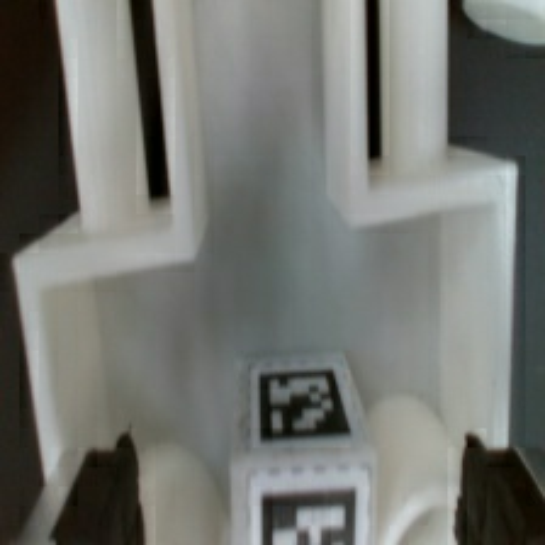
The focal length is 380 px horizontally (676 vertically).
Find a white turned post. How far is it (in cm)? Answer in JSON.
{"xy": [98, 47], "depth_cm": 8.3}
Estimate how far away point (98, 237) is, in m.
0.080
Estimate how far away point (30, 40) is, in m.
0.095
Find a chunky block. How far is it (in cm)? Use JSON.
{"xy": [302, 456], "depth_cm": 8.1}
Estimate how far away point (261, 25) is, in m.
0.096
